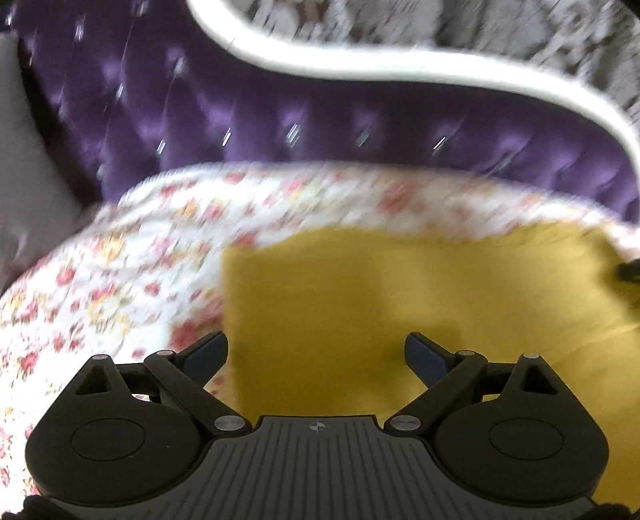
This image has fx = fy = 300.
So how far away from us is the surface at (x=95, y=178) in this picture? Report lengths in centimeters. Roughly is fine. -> 35
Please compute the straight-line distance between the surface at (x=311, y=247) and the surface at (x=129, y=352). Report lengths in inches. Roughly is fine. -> 6
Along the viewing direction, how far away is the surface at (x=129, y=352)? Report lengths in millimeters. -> 156
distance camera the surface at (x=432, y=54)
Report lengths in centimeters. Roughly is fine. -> 28
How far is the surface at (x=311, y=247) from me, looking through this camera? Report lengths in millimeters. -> 217
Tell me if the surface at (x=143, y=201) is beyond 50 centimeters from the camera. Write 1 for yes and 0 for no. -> 0
